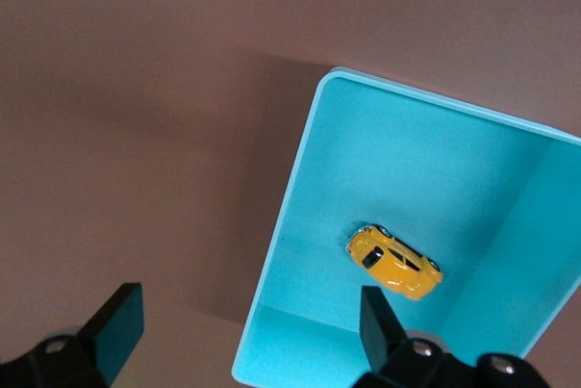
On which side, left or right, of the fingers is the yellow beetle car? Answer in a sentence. In this image, the yellow beetle car sits on the gripper's right.
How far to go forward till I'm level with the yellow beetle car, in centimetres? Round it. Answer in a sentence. Depth-wise, along the approach, the yellow beetle car lies in front of the fingers by 20 centimeters.
